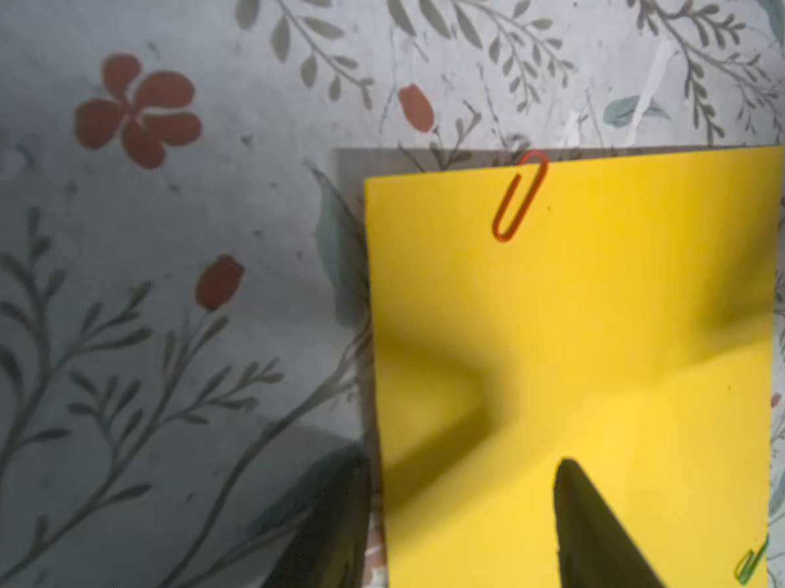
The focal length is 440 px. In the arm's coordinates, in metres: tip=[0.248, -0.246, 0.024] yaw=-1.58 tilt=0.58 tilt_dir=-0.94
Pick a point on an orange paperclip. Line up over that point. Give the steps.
Orange paperclip: pixel (503, 236)
Going straight down, the gripper lands at: (437, 455)
Error right in the picture ≈ 0.018 m
Error up in the picture ≈ 0.047 m
Picture right, in the arm's axes = (cos(yaw), sin(yaw)) = (cos(-1.58), sin(-1.58)) = (-0.009, -1.000)
Picture up, in the arm's axes = (-sin(yaw), cos(yaw)) = (1.000, -0.009)
Move = error right × picture right + error up × picture up = 0.018 × (-0.009, -1.000) + 0.047 × (1.000, -0.009) = (0.047, -0.018) m
Goal = tip + move = (0.248, -0.246) + (0.047, -0.018) = (0.295, -0.264) m
Length of the move = √(0.047² + (-0.018)²) = 0.050 m
Lined up already (within 0.02 m)? 0.050 ≥ 0.02, so no
